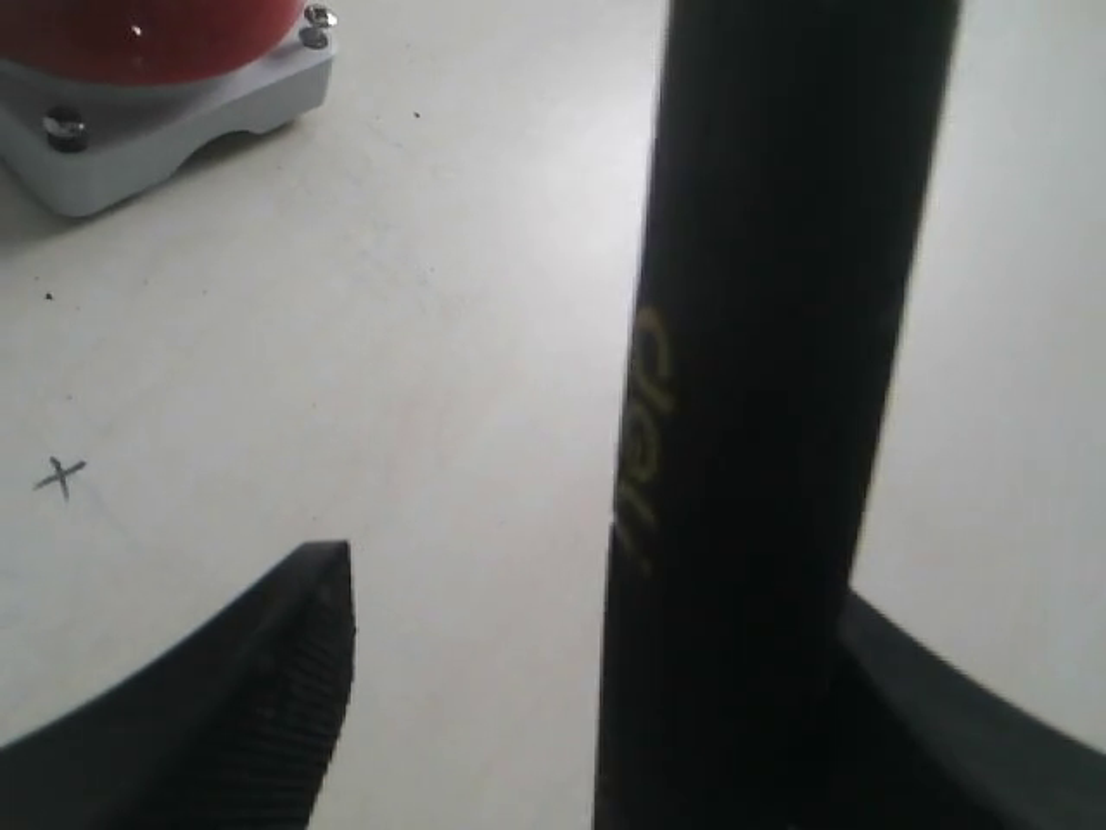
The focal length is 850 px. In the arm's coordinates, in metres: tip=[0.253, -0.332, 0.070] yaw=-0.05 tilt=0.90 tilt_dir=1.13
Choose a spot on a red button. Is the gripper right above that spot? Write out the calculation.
Red button: at (101, 42)
Where the gripper would land: (561, 603)
Error right in the image ≈ -0.082 m
Error up in the image ≈ 0.117 m
Image right, in the arm's axes = (cos(yaw), sin(yaw)) = (cos(-0.05), sin(-0.05)) = (0.999, -0.050)
Image up, in the arm's axes = (-sin(yaw), cos(yaw)) = (0.050, 0.999)
Move = error right × image right + error up × image up = -0.082 × (0.999, -0.050) + 0.117 × (0.050, 0.999) = (-0.076, 0.121) m
Target = tip + move = (0.253, -0.332) + (-0.076, 0.121) = (0.177, -0.211) m
Distance to move = √((-0.076)² + 0.121²) = 0.143 m
Lined up (within 0.02 m)? 0.143 ≥ 0.02, so no
